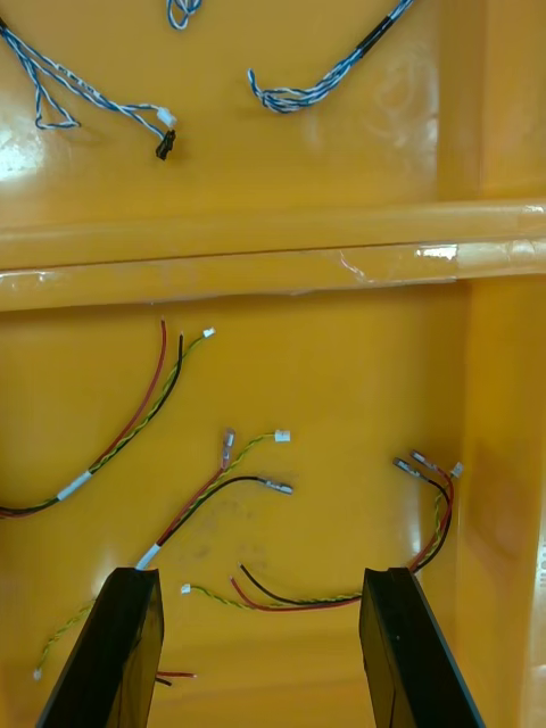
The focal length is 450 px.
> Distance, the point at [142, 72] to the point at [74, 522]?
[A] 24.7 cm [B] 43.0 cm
[A]
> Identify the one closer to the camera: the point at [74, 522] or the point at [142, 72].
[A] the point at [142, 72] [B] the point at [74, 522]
[A]
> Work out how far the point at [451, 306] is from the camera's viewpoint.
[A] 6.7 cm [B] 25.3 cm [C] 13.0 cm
[B]
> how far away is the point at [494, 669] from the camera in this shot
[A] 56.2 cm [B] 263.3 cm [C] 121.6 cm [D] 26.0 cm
[D]
